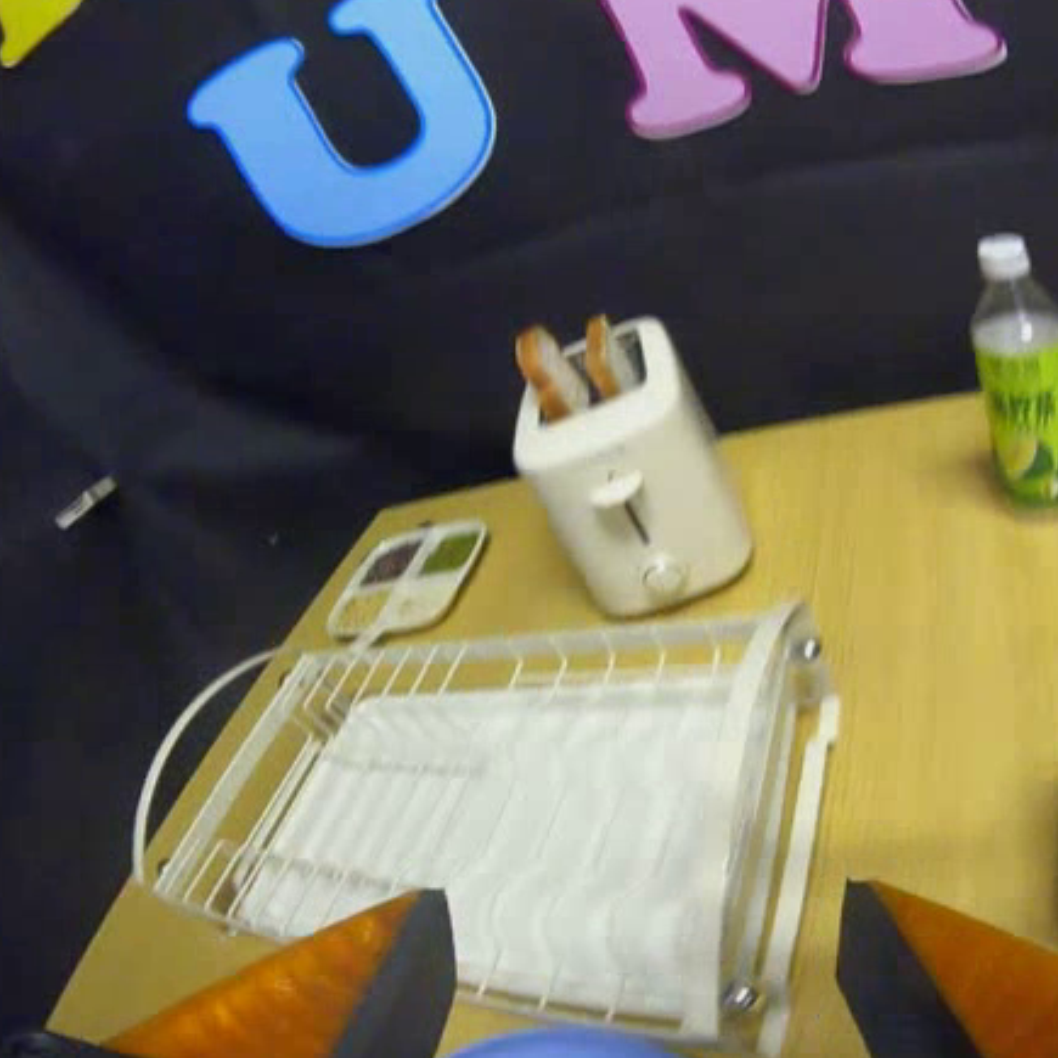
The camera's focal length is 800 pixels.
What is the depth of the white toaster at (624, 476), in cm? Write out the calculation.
Actual size ≈ 12.3 cm
Opposite edges: (547, 514), (713, 434)
Size in the image = √((713 - 547)² + (514 - 434)²) = 184 px
Distance from the camera = focal length × actual size / size in the image = 800 × 12.3 / 184 = 53.5 cm
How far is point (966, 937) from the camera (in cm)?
11.3
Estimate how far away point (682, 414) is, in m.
0.491
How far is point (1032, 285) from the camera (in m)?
0.401
